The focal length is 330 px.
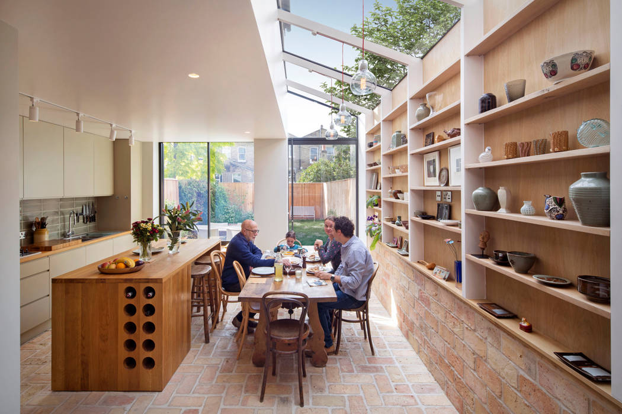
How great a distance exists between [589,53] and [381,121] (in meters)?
3.28

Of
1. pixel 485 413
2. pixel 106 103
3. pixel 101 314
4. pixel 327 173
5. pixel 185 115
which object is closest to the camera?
pixel 485 413

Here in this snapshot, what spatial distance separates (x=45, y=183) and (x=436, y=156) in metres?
4.97

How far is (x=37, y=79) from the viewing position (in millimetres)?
2857

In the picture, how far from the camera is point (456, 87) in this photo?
267cm

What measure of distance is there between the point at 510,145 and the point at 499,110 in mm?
218

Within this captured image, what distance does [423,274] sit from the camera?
120 inches

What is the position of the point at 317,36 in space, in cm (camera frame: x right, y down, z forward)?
(7, -197, 377)

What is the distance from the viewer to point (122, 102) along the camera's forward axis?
12.0 ft

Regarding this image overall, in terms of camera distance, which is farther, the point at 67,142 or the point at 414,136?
the point at 67,142

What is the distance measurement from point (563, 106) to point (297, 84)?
4.34 metres

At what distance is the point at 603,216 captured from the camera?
4.11 feet

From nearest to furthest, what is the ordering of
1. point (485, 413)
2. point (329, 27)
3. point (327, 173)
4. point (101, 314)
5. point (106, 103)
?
point (485, 413) < point (101, 314) < point (329, 27) < point (106, 103) < point (327, 173)

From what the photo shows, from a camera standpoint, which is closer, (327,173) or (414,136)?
(414,136)

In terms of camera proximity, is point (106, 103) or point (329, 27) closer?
point (329, 27)

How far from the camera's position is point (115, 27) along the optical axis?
1946mm

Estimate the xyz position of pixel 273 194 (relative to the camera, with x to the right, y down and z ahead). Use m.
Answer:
(-0.73, -0.24, 6.41)

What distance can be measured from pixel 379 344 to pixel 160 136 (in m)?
5.25

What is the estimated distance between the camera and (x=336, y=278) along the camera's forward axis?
315 cm

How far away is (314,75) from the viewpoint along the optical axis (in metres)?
5.09

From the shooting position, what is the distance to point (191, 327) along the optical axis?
3939mm

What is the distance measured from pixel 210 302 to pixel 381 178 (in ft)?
9.57

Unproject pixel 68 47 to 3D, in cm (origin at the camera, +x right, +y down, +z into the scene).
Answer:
(-164, -108, 220)
